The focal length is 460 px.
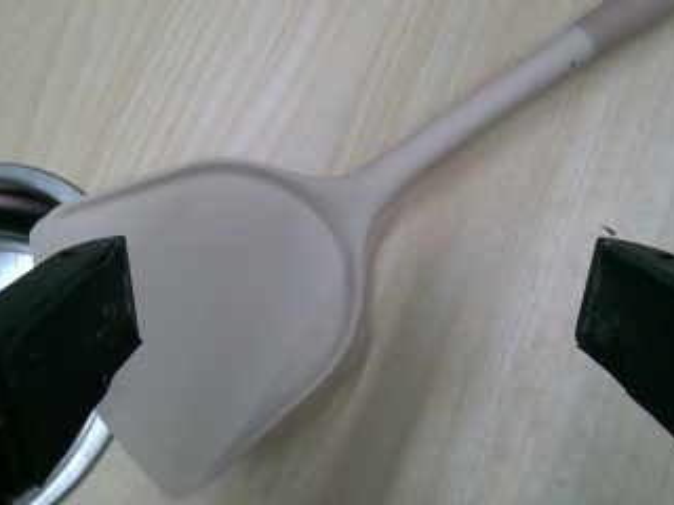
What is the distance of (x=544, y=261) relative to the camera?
16.8 centimetres

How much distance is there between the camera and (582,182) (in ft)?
0.569

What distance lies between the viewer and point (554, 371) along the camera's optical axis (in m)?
0.159

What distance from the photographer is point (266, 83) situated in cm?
19.2

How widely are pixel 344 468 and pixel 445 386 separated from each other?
45mm

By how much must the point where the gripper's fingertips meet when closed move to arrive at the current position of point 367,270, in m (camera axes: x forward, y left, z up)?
(0.059, -0.004, -0.005)

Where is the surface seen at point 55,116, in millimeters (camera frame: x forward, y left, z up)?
(195, 123, 59)

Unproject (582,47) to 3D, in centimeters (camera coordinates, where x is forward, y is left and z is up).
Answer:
(18.2, -9.7, 8.1)

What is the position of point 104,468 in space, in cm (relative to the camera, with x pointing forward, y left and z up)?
(16.0, 8.3, -7.7)

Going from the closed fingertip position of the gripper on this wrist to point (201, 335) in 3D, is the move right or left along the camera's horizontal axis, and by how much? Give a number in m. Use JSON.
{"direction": "left", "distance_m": 0.057}

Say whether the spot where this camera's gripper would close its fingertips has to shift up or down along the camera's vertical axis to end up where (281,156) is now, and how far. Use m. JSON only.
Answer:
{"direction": "up", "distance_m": 0.041}

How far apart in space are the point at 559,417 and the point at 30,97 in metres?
0.249

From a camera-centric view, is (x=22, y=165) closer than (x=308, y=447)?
No

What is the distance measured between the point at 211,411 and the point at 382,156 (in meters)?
0.115

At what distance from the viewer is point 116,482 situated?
0.158 meters

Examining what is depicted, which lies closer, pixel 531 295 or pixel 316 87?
pixel 531 295

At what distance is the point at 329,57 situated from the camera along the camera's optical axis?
0.632 ft

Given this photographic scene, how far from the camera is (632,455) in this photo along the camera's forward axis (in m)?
0.151

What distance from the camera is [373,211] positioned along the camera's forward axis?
176mm

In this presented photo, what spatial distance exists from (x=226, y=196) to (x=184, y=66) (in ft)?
0.213

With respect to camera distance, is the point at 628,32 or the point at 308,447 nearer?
the point at 308,447

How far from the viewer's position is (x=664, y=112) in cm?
17.8

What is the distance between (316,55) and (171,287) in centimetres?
11.3

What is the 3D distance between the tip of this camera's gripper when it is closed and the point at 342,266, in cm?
6.0

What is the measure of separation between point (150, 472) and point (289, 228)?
101mm
